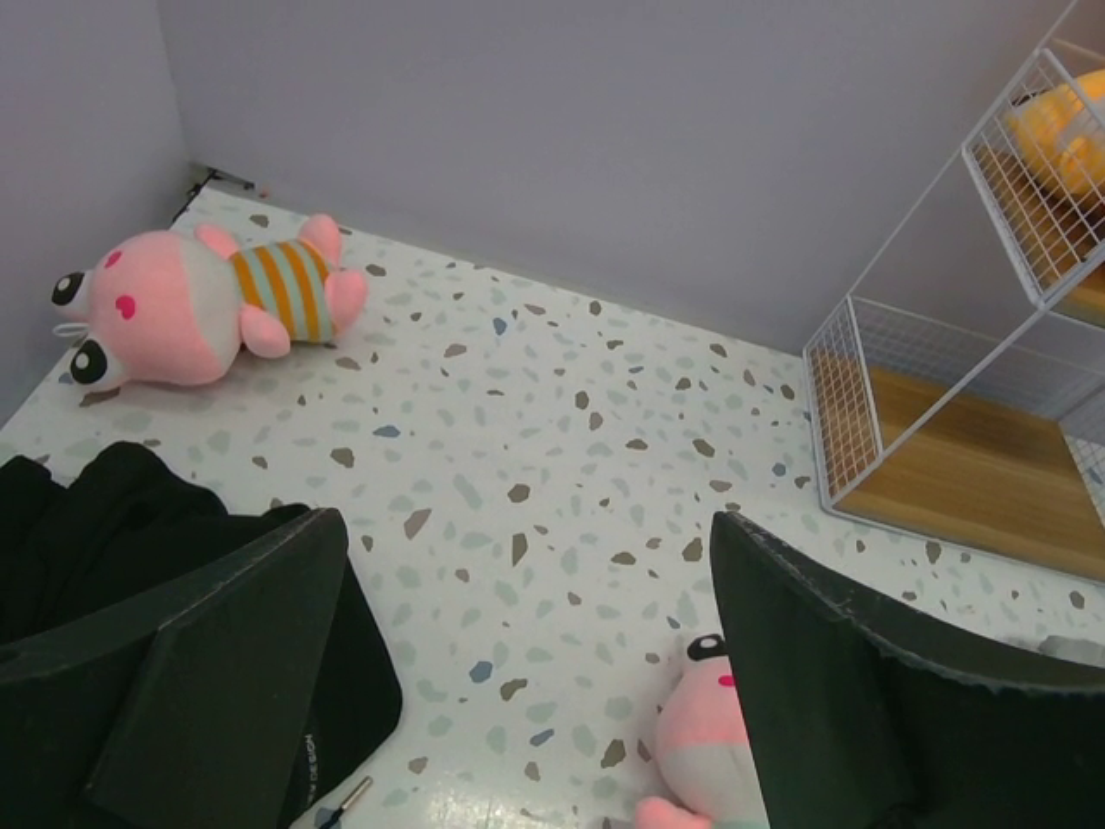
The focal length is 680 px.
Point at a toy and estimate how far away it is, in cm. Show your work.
Position in the image: (170, 303)
Opposite edges: (76, 321), (365, 283)
Apparent span = √((365 − 76)² + (321 − 283)²) = 291 px
Actual span ≈ 19.4 cm
Depth = focal length × actual span ÷ apparent span = 680 × 19.4 ÷ 291 = 45.3 cm
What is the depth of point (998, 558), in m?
0.592
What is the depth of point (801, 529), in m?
0.555
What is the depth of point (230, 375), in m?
0.502
